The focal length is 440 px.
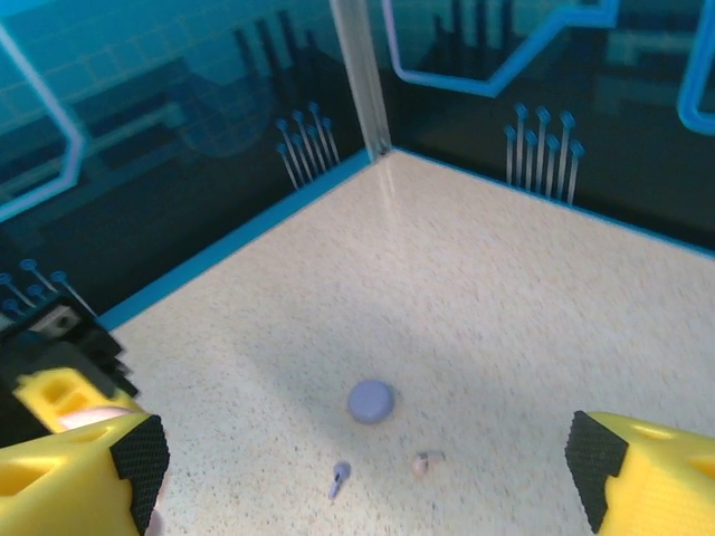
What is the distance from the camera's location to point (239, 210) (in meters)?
0.834

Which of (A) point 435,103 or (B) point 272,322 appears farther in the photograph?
(A) point 435,103

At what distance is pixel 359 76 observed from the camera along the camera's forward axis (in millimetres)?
855

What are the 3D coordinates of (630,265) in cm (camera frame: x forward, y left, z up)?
(55.0, -34.4, 0.9)

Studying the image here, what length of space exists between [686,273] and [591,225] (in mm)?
134

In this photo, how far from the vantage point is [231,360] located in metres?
0.586

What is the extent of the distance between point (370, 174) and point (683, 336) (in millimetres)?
575

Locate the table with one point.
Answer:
[503, 302]

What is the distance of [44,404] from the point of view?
0.555 feet

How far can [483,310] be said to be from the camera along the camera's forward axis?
55.0 centimetres

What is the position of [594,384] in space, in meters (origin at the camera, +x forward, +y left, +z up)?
(0.447, -0.243, -0.116)

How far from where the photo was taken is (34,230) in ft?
2.085

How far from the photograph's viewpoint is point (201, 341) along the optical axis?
624 millimetres

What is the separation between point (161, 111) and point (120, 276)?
285mm

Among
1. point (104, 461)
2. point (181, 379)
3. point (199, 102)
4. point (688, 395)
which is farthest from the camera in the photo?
point (199, 102)

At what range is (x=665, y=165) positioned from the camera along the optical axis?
538mm

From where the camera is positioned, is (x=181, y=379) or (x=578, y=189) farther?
(x=578, y=189)

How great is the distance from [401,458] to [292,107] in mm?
645
